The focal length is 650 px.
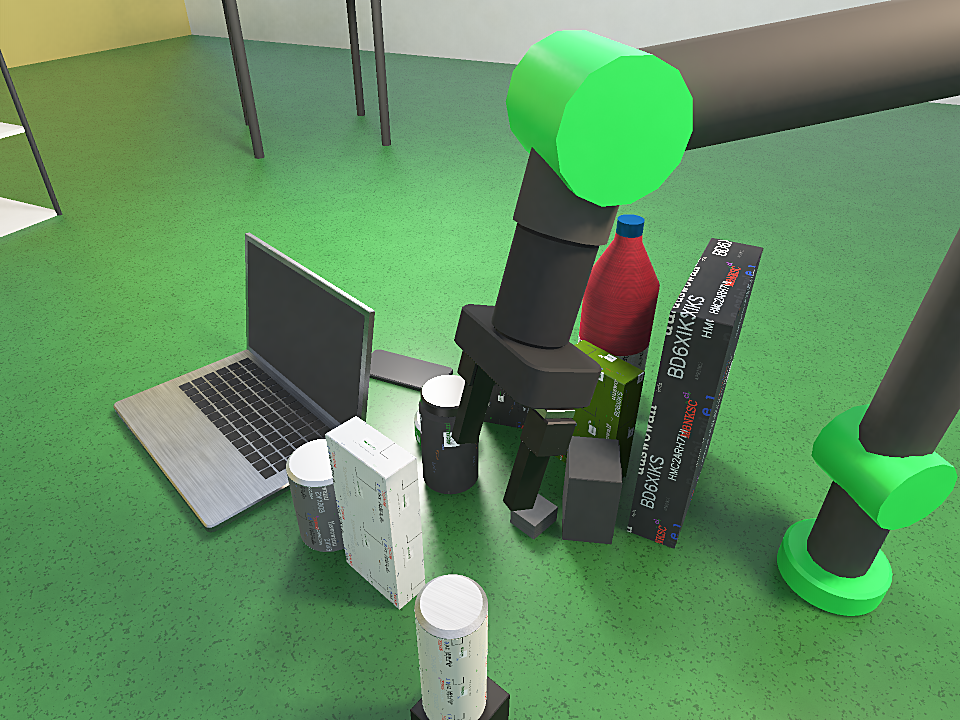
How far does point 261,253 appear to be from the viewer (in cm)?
94.1

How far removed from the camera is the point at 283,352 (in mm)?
959

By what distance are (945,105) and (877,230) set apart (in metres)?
1.471

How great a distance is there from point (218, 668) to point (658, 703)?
0.413 meters

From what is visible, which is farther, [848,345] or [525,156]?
[525,156]

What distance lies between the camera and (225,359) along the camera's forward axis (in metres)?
1.025

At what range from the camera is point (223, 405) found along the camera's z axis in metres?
0.928

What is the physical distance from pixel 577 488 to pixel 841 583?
0.279m

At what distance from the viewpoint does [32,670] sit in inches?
24.28

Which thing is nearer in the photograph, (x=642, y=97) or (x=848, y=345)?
(x=642, y=97)

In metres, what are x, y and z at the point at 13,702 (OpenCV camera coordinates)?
(-0.424, 0.311, 0.592)

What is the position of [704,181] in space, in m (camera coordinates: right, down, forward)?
(0.606, -0.482, 1.756)

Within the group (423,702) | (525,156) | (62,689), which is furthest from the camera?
(525,156)

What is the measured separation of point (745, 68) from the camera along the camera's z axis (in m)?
0.360

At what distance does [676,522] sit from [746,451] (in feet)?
0.718

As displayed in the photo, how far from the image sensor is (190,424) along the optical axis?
2.936 feet

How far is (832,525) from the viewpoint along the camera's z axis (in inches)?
25.55
